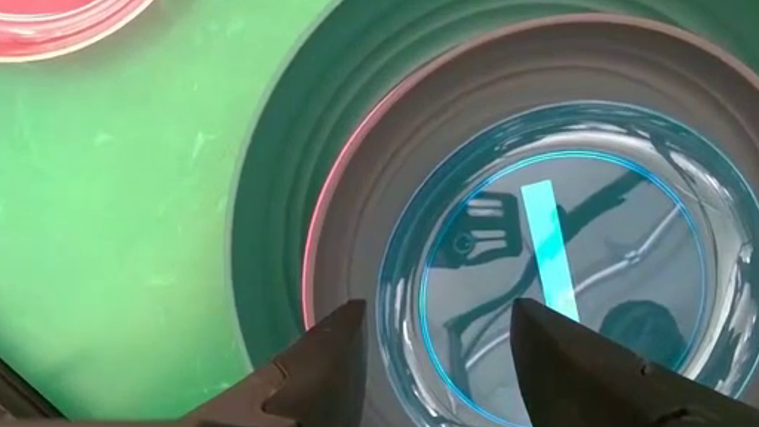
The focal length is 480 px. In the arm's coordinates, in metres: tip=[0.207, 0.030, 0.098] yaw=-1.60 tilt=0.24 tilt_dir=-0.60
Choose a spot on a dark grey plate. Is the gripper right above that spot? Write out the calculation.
Dark grey plate: at (358, 269)
Where the gripper would land: (395, 269)
Gap right in the image ≈ -0.014 m
Gap up in the image ≈ 0.001 m
Image right, in the arm's axes = (cos(yaw), sin(yaw)) = (cos(-1.60), sin(-1.60)) = (-0.029, -1.000)
Image up, in the arm's axes = (-sin(yaw), cos(yaw)) = (1.000, -0.029)
Move = gap right × image right + gap up × image up = -0.014 × (-0.029, -1.000) + 0.001 × (1.000, -0.029) = (0.001, 0.014) m
Target = tip + move = (0.207, 0.030) + (0.001, 0.014) = (0.208, 0.044) m
Length of the move = √(0.001² + 0.014²) = 0.014 m
Lined up (within 0.02 m)? 0.014 < 0.02, so yes
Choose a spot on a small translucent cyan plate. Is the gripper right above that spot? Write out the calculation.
Small translucent cyan plate: at (565, 282)
Where the gripper would land: (395, 269)
Gap right in the image ≈ 0.065 m
Gap up in the image ≈ -0.007 m
Image right, in the arm's axes = (cos(yaw), sin(yaw)) = (cos(-1.60), sin(-1.60)) = (-0.029, -1.000)
Image up, in the arm's axes = (-sin(yaw), cos(yaw)) = (1.000, -0.029)
Move = gap right × image right + gap up × image up = 0.065 × (-0.029, -1.000) + (-0.007) × (1.000, -0.029) = (-0.009, -0.065) m
Target = tip + move = (0.207, 0.030) + (-0.009, -0.065) = (0.198, -0.035) m
Length of the move = √((-0.009)² + (-0.065)²) = 0.066 m
Lined up (within 0.02 m)? 0.066 ≥ 0.02, so no
